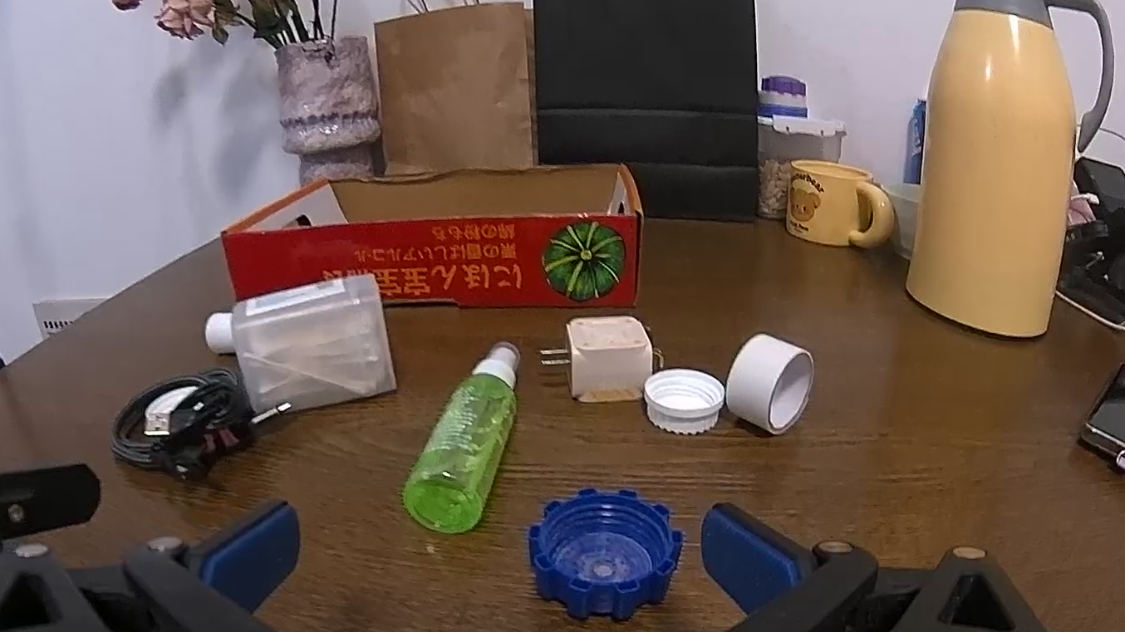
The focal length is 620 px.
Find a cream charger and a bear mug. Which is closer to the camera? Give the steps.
Cream charger: at (604, 363), depth ~ 31.9 cm
Bear mug: at (833, 201), depth ~ 55.8 cm
Compare the depths: 31.9 < 55.8
Closer to the camera: cream charger
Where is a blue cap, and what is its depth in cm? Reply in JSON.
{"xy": [604, 563], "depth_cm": 21.0}
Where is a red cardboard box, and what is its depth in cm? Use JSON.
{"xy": [417, 268], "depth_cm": 45.0}
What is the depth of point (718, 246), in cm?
57.8
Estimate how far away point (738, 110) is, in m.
0.614
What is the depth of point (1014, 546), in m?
0.192
